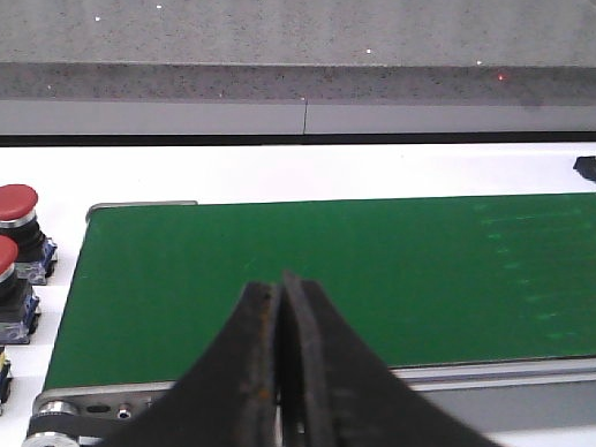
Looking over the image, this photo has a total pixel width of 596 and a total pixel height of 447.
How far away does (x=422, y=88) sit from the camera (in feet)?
1.898

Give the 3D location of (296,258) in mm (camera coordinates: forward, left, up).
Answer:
(381, 1, -23)

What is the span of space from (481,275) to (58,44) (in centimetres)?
45.7

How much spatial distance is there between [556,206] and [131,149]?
408 millimetres

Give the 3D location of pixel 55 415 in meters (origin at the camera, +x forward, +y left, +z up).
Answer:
(0.285, 0.120, -0.095)

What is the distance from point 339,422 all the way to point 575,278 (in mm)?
362

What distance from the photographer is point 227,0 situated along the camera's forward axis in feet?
2.228

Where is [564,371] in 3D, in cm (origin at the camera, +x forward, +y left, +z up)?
(33.6, -15.1, -8.4)

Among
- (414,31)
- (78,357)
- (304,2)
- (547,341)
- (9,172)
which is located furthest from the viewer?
(304,2)

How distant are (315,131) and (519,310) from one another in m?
0.322

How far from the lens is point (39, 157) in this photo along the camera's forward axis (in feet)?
1.876

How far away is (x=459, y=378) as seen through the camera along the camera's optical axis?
329 mm

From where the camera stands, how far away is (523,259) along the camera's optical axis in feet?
1.287

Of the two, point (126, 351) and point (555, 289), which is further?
point (555, 289)

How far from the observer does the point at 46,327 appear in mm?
413

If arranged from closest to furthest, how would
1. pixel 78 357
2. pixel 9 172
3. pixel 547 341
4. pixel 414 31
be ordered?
pixel 78 357
pixel 547 341
pixel 9 172
pixel 414 31

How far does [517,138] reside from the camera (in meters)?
0.643

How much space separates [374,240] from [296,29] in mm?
319

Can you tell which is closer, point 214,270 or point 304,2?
point 214,270

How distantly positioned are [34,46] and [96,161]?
0.129 metres

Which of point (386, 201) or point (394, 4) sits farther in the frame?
point (394, 4)

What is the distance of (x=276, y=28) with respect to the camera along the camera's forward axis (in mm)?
617

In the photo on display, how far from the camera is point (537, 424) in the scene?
37.4cm
